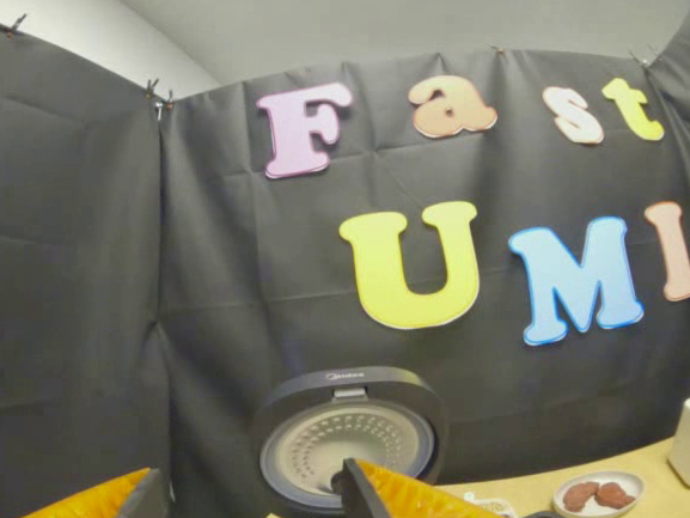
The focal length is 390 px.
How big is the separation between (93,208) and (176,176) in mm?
336

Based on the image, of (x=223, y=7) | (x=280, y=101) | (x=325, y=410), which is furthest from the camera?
(x=223, y=7)

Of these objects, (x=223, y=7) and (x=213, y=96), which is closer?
(x=213, y=96)

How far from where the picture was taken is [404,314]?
89.9 cm

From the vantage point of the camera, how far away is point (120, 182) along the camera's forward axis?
3.227 feet

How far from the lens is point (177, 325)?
977mm

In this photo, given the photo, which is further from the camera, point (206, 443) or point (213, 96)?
point (213, 96)

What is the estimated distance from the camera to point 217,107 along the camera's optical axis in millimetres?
1201

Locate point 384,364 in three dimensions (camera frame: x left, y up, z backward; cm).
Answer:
(-10.4, -28.4, -88.8)

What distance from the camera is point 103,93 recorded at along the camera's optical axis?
3.200ft

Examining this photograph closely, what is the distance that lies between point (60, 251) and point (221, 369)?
1.789 ft

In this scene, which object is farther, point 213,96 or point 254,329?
point 213,96

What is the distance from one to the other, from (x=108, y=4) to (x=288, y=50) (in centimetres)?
147.2

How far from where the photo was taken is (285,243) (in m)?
1.006

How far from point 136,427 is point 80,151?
0.897 meters

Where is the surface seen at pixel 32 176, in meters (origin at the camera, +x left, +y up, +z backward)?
(0.737, 0.246, -0.674)

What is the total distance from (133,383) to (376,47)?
2.998 metres

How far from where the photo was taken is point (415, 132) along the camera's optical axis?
1053 mm

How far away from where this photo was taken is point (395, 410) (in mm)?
381

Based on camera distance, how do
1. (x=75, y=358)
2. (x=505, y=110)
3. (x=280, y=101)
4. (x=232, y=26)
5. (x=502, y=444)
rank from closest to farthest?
(x=75, y=358) → (x=502, y=444) → (x=505, y=110) → (x=280, y=101) → (x=232, y=26)

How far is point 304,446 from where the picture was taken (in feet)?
1.291

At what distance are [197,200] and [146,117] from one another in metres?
0.494

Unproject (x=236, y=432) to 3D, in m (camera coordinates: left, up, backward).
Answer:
(0.266, -0.524, -0.881)
